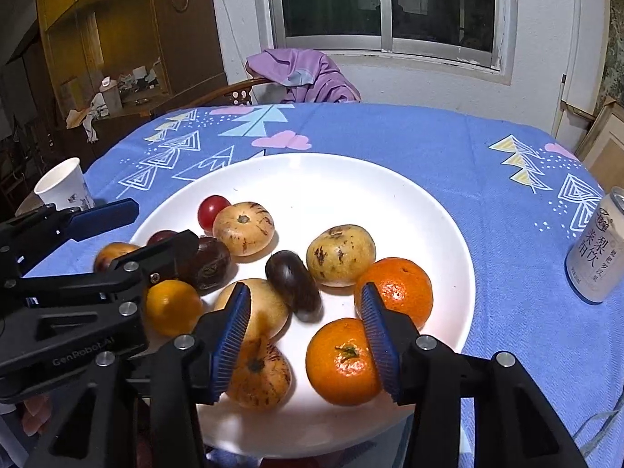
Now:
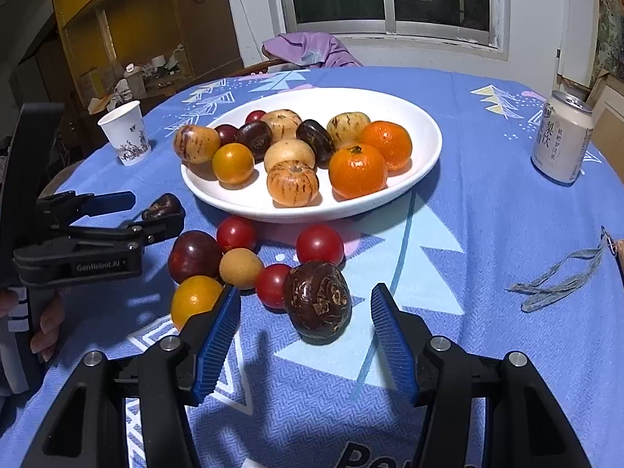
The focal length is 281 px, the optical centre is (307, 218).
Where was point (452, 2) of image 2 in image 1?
[452, 18]
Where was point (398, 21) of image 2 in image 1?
[395, 37]
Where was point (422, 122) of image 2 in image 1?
[445, 238]
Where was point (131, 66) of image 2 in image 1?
[107, 80]
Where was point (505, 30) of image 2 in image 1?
[509, 51]
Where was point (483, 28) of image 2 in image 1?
[485, 47]
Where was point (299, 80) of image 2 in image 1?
[280, 122]
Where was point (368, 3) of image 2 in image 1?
[363, 16]
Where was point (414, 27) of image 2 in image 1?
[412, 45]
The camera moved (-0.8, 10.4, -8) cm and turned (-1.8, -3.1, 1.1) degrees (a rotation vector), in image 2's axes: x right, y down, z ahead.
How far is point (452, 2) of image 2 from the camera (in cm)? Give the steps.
Same point in image 1: (452, 18)
Lens distortion: too large to triangulate
Depth ~ 90.9 cm
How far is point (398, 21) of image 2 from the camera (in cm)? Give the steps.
Same point in image 1: (395, 37)
Lens distortion: too large to triangulate
Depth ~ 107.1 cm
